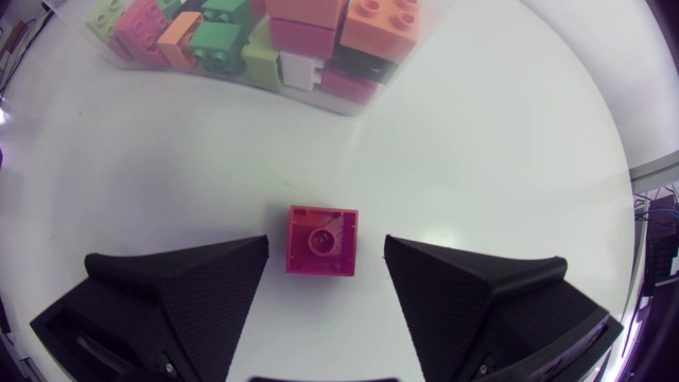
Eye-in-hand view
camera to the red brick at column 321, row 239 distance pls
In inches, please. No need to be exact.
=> Around 4 in.
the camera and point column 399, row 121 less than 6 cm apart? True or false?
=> false
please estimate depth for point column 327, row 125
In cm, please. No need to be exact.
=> Estimated at 14 cm.
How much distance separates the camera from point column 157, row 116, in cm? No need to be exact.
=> I'd estimate 13 cm.
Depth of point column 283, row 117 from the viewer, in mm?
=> It's roughly 143 mm from the lens.
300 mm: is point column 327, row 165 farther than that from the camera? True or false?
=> false
